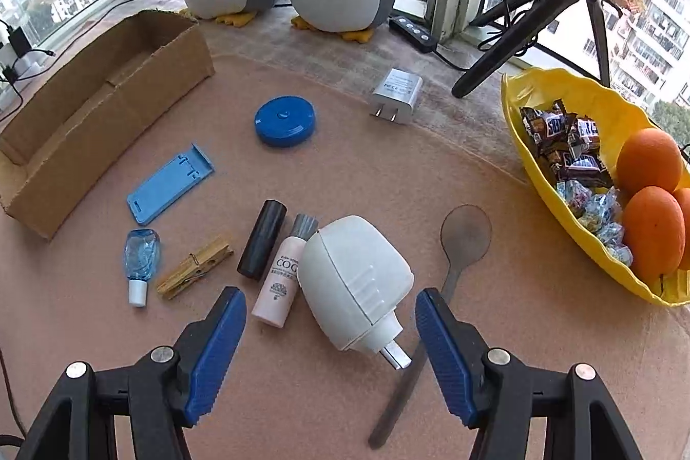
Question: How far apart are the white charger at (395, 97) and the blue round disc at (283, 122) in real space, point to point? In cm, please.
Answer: about 9.1 cm

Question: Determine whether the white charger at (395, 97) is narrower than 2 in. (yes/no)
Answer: yes

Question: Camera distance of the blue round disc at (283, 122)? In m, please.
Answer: about 0.242 m

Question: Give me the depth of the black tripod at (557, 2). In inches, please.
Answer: about 6.4 in

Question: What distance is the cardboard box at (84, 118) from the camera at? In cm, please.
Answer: about 19.5 cm

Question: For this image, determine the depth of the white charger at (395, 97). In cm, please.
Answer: about 23.9 cm

